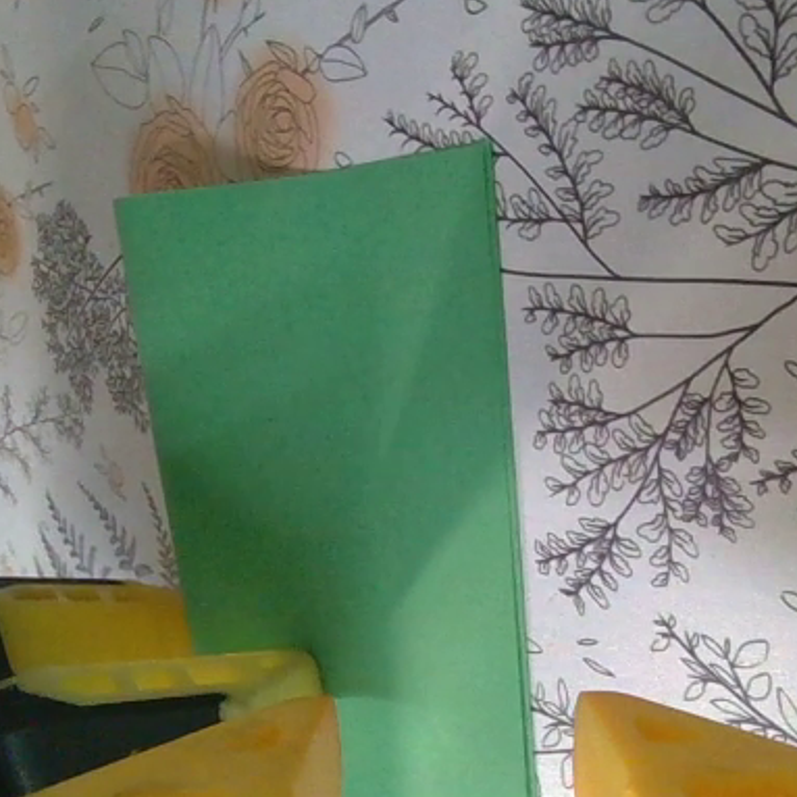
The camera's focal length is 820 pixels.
Input: What forward advance puts the fingertips level with the thin bright green paper sheet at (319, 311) (cm)?
Output: 8 centimetres.
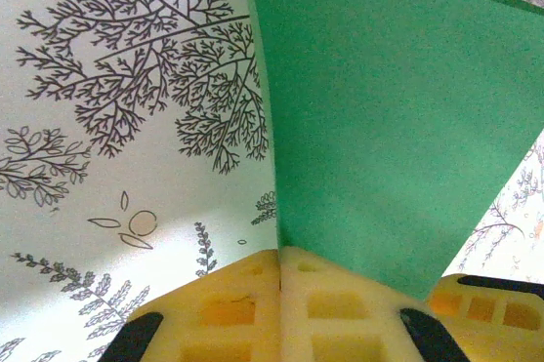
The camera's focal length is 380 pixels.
Input: What forward advance puts the fingertips level with the green paper at (414, 87) (cm)?
Output: 4 centimetres.
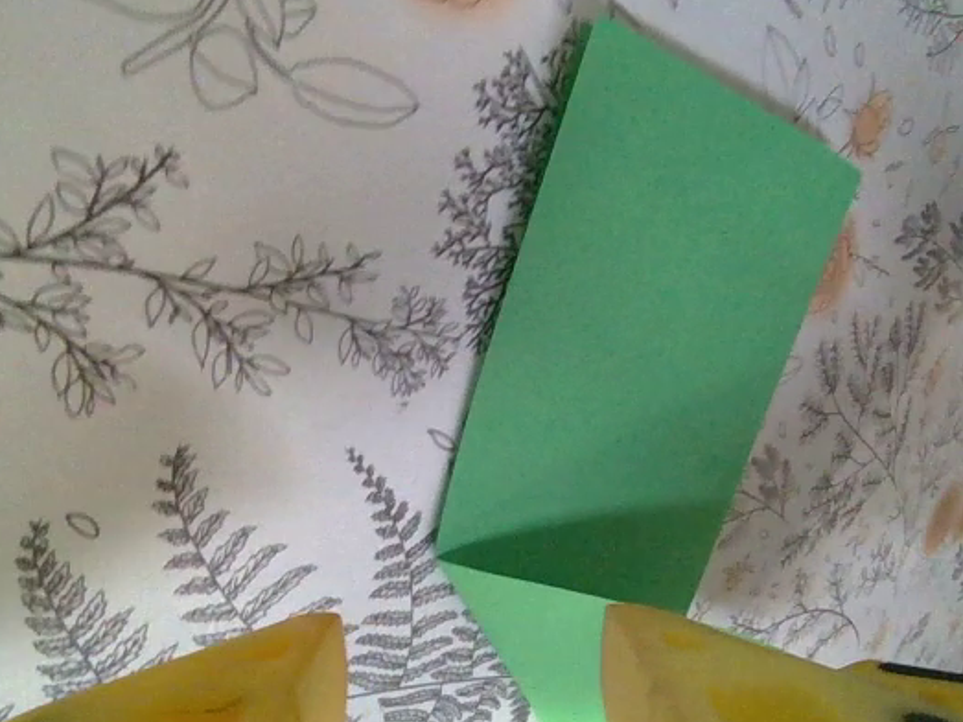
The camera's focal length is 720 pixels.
Input: What forward advance puts the fingertips level with the green paper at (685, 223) (cm)?
Output: 7 centimetres.
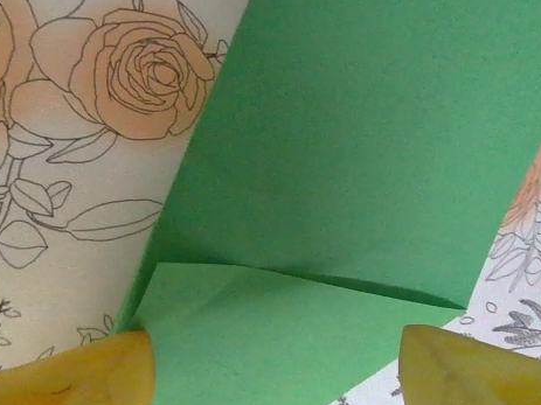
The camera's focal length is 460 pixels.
Input: What forward advance puts the fingertips level with the green paper at (416, 41) (cm)?
Output: 5 centimetres.
